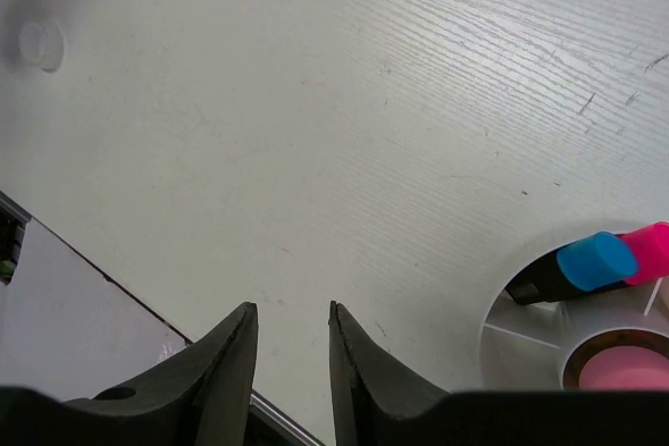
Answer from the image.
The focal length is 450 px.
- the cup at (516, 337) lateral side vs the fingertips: Right
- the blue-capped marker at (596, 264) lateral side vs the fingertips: Right
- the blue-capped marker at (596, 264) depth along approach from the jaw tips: 5.6 cm
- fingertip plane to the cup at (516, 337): 5.2 cm
